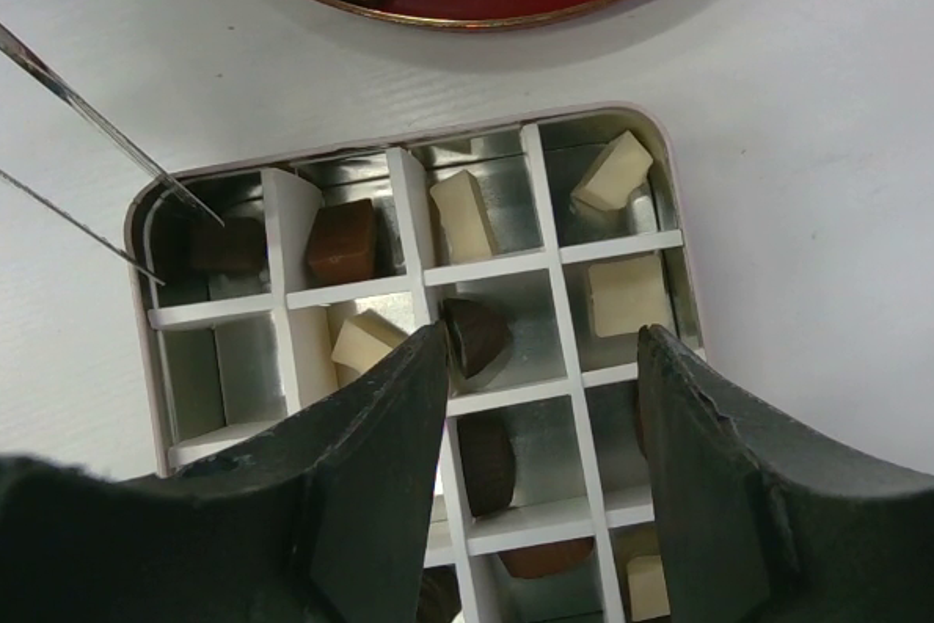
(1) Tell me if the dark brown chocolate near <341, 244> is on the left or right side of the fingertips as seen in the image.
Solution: left
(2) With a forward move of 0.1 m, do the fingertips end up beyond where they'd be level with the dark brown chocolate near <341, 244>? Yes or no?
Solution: yes
